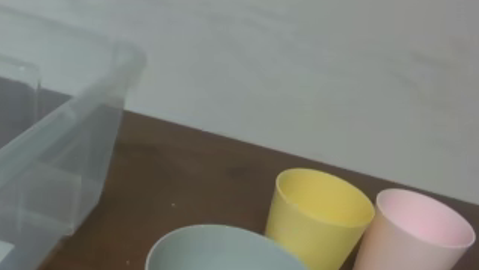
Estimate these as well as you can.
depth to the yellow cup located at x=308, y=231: 34.4 centimetres
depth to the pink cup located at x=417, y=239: 34.3 centimetres
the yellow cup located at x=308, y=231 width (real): 6.8 centimetres
